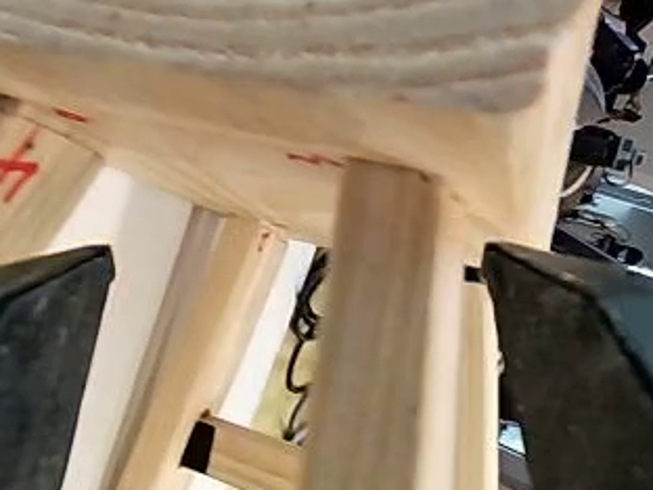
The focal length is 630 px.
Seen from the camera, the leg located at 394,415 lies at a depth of 85 mm.
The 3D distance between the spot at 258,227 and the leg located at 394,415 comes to 196 mm.
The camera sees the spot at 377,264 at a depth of 92 mm.
